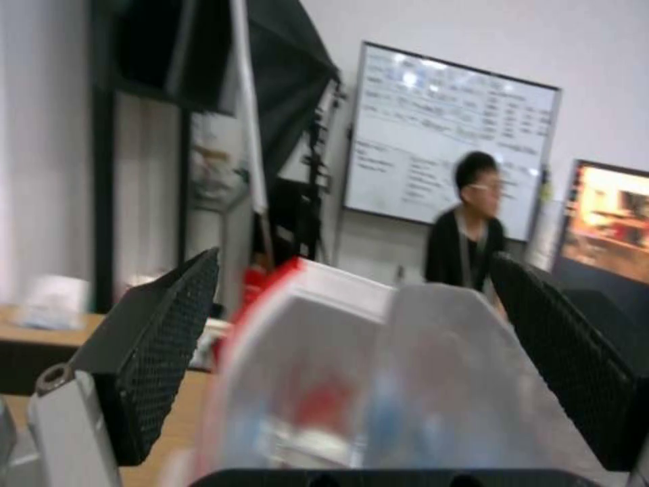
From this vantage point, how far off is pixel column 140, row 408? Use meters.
~0.076 meters
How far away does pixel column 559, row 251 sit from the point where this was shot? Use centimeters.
~106.5 centimeters
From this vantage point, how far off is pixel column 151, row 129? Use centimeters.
~95.4 centimeters
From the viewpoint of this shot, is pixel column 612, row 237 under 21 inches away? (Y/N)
N
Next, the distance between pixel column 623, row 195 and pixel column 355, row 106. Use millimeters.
~1630 millimeters
